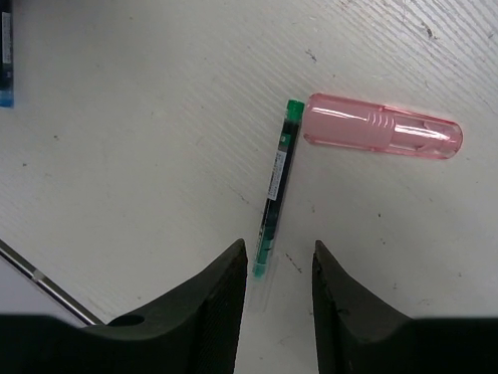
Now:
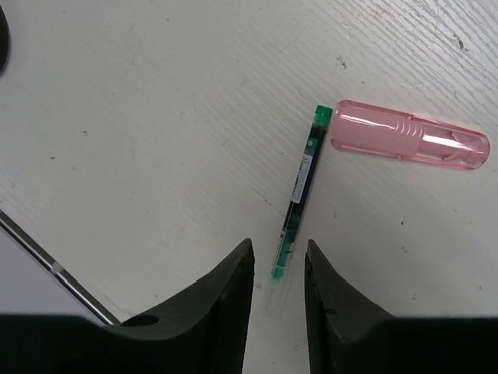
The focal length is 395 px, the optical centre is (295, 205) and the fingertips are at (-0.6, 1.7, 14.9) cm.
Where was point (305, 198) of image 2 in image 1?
[281, 195]
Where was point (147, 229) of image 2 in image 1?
[125, 232]
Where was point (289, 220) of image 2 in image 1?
[267, 217]
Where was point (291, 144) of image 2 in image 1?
[265, 140]
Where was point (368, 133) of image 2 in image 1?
[341, 126]
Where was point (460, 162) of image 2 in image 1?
[434, 152]
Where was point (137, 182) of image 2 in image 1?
[112, 185]
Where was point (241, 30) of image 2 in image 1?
[207, 26]
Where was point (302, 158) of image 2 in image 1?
[276, 154]
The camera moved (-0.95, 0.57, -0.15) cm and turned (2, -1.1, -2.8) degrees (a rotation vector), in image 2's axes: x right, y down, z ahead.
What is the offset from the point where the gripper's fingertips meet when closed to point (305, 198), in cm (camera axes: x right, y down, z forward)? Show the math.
Match in image 1: (281, 195)
Lens distortion: small
With the camera's turn undone = (281, 195) rotated by (-2, 1.1, 2.8) degrees = (289, 208)
Shift in x = 289 − 305 = -16 px
Pixels from centre = 289 − 295 = -6 px
Depth = (focal length × move right − pixels from centre × move ahead) ÷ shift = (395 × (-0.95) − (-6) × (-0.15)) ÷ (-16) = (-375.25 − 0.9) ÷ (-16) = -376.15 ÷ (-16) = 23.5 cm
Right of the camera = (x − centre x) × depth ÷ focal length = (305 − 295) × 23.5 ÷ 395 = 0.6 cm
Down from the camera = (y − centre y) × depth ÷ focal length = (198 − 205) × 23.5 ÷ 395 = -0.4 cm
From the fingertips = (right, down, depth) − fingertips = (0.6, -0.4, 23.5) − (-0.6, 1.7, 14.9) = (1.2, -2.1, 8.6) cm
Between the fingers? no
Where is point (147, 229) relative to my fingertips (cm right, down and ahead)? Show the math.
Match in image 1: (125, 232)
Lens distortion: small
With the camera's turn undone = (125, 232) rotated by (-2, 1.1, 2.8) degrees = (132, 237)
Shift in x = 132 − 147 = -15 px
Pixels from centre = 132 − 295 = -163 px
Depth = (focal length × move right − pixels from centre × move ahead) ÷ shift = (395 × (-0.95) − (-163) × (-0.15)) ÷ (-15) = (-375.25 − 24.45) ÷ (-15) = -399.7 ÷ (-15) = 26.6 cm
Right of the camera ≈ -10.1 cm
Down from the camera ≈ 1.7 cm
From the fingertips = (right, down, depth) − fingertips = (-10.1, 1.7, 26.6) − (-0.6, 1.7, 14.9) = (-9.5, 0.0, 11.7) cm
Between the fingers? no
